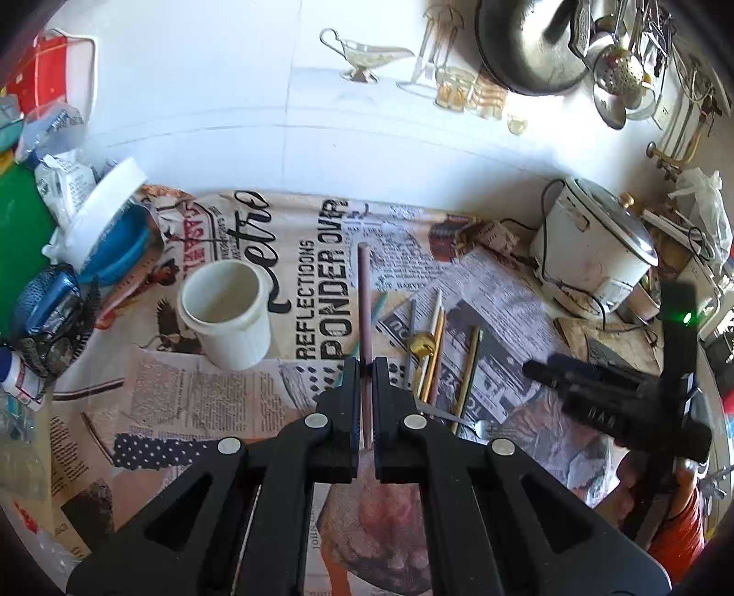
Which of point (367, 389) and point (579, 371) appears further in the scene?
point (579, 371)

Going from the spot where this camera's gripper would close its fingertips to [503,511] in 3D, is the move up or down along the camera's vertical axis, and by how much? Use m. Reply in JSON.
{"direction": "down", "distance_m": 0.016}

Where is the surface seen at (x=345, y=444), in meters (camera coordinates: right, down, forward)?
(-0.006, 0.043, 0.073)

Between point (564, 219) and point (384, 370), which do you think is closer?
point (384, 370)

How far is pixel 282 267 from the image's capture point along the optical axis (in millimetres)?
400

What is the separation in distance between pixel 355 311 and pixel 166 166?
397 millimetres

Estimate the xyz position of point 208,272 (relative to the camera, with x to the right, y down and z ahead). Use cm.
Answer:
(-16.2, -2.3, 25.5)

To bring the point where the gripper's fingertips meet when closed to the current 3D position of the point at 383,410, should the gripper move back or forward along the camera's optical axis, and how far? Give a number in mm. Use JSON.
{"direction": "back", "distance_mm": 44}

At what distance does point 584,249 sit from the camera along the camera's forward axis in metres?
0.379

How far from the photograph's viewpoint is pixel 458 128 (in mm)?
387

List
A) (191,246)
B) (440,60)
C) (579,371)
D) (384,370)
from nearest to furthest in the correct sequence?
(384,370)
(579,371)
(440,60)
(191,246)

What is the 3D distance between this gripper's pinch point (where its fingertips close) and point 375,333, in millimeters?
229

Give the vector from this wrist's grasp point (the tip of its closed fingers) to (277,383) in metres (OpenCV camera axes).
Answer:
(-0.099, 0.062, 0.158)

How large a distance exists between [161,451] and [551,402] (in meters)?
0.504

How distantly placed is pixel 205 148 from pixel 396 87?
0.306 metres

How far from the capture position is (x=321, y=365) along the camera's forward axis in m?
0.315

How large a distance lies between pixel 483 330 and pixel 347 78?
41.8cm

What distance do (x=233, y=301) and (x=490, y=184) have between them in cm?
48.3

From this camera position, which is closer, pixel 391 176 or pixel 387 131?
pixel 387 131

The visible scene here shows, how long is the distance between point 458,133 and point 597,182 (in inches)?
16.87

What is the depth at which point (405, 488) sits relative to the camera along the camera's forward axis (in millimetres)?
238

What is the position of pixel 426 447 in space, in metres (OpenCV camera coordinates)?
(0.016, 0.042, 0.068)

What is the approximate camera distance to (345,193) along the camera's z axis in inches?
18.15

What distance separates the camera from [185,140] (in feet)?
1.064

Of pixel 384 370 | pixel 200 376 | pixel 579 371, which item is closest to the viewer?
pixel 384 370

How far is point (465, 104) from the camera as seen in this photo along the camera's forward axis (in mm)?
354

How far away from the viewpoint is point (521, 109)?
1.169ft
